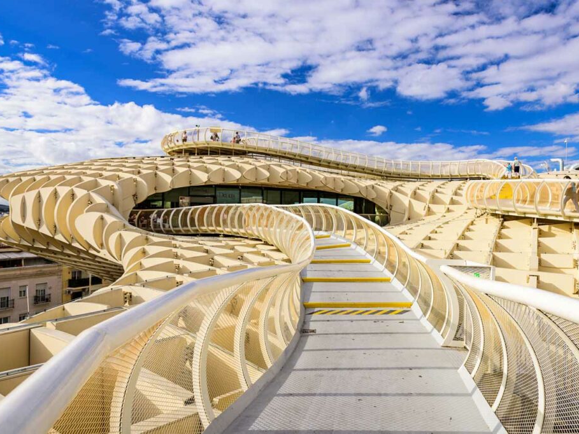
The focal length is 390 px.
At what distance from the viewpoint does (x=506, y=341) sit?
3301 mm

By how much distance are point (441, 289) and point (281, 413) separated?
343cm

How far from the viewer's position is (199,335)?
9.44 feet

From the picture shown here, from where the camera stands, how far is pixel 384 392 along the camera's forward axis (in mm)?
3771

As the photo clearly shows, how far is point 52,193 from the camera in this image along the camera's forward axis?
22842 millimetres

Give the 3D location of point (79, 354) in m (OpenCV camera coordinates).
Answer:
(-0.77, 0.50, 1.43)

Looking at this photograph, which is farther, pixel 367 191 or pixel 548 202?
pixel 367 191

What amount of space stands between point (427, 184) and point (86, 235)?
2423 cm

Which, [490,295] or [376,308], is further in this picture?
[376,308]

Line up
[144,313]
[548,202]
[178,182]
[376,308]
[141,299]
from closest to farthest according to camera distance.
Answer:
1. [144,313]
2. [376,308]
3. [141,299]
4. [548,202]
5. [178,182]

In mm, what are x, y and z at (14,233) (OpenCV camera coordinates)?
(-19540, 1153, 27937)

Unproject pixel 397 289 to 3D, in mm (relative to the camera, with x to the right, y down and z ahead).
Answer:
(2241, 1516, 7979)

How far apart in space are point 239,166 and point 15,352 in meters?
23.9

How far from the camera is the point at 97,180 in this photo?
25057 mm

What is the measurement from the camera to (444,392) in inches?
149

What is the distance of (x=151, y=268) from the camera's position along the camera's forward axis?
44.7 ft

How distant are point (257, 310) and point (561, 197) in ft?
30.6

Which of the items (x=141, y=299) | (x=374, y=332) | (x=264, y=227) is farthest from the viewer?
(x=264, y=227)

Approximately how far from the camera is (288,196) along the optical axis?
33.5m

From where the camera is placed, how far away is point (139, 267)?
48.4 feet

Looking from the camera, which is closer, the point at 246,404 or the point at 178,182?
the point at 246,404

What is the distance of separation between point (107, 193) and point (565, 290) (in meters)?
23.4

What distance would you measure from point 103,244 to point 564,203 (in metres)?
19.1
